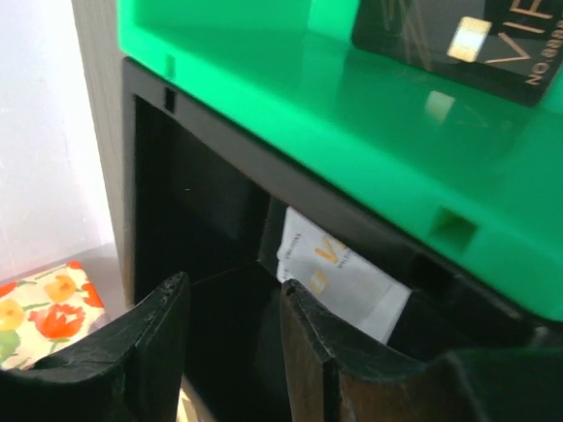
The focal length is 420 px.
[request] Current distance from fingertips to the adjoining green bin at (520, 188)? Measure in centimeters. Leave out the unit.
[reply] 9.9
